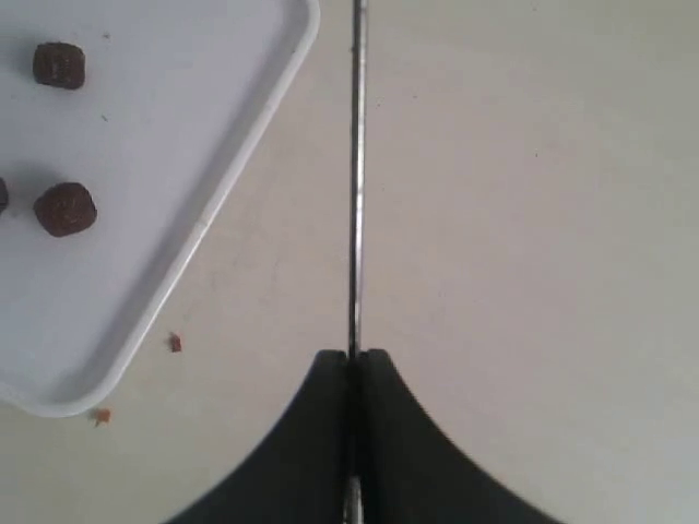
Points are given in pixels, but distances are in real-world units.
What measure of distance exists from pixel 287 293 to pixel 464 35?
17.5 cm

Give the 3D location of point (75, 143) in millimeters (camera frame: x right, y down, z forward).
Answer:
(-142, -51, 283)

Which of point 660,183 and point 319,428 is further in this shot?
point 660,183

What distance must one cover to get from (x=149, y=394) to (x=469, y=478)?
0.758 feet

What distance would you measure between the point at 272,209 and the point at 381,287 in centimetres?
7.1

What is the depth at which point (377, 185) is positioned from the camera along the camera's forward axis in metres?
0.288

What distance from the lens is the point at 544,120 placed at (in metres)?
0.299

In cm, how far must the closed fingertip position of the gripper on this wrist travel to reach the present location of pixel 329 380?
2.2

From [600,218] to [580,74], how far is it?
0.083 m

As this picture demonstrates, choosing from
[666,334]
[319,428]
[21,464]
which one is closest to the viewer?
[319,428]

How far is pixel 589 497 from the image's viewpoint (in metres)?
0.267

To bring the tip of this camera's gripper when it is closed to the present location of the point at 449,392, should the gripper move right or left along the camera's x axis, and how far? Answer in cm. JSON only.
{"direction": "right", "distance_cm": 5.0}

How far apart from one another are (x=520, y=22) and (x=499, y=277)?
0.147 m

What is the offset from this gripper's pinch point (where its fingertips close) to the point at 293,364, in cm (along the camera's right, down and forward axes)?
(-2.9, 2.9, 15.1)

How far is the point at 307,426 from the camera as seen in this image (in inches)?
3.33

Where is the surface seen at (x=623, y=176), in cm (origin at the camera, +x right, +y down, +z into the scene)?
(15.0, -3.5, 29.5)

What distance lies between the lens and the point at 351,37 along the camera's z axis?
0.302 m

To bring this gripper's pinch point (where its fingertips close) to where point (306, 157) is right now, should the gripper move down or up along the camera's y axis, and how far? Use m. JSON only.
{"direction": "up", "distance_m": 0.078}

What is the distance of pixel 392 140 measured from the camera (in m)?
0.293

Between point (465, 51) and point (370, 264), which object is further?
point (465, 51)

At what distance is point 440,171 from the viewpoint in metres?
0.291

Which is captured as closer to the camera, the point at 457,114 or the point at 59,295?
the point at 59,295

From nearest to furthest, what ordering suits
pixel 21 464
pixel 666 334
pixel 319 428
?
pixel 319 428 < pixel 21 464 < pixel 666 334

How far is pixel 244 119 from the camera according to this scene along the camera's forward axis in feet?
0.947

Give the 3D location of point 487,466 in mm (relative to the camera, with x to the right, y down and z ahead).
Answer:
(69, 112, 267)

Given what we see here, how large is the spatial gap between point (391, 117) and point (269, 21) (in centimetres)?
8.7

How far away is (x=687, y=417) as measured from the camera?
275 mm
